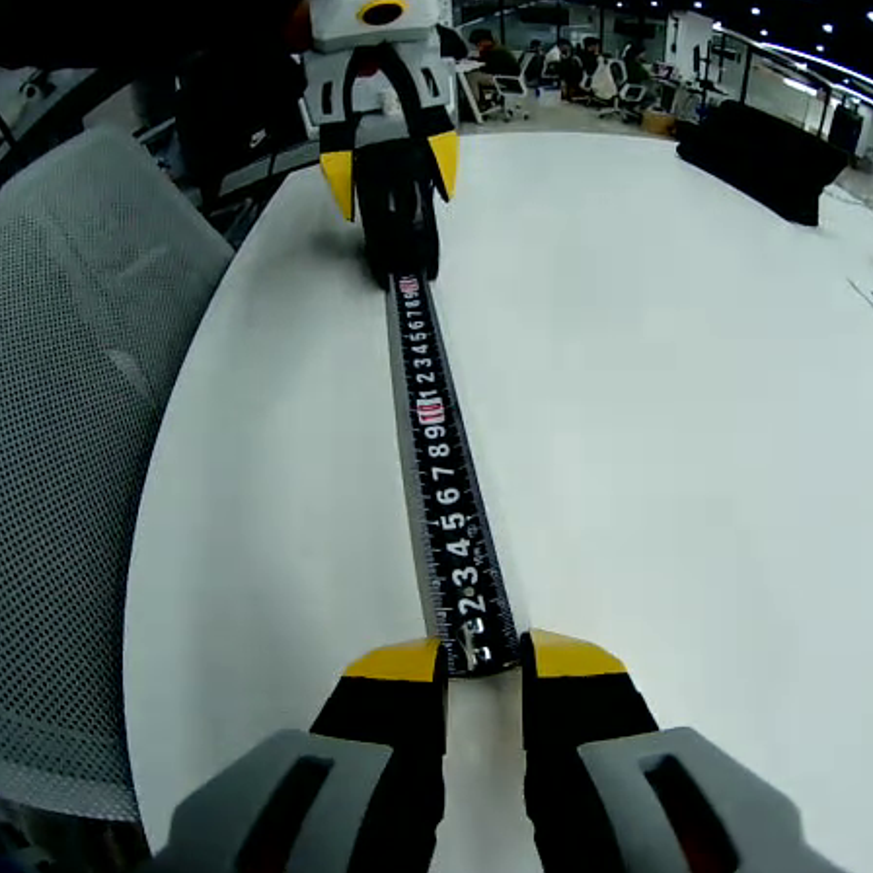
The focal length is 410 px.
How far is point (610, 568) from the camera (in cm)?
13.7
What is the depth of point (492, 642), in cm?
11.9
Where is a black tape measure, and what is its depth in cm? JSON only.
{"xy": [458, 568], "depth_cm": 13.5}
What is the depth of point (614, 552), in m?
0.141
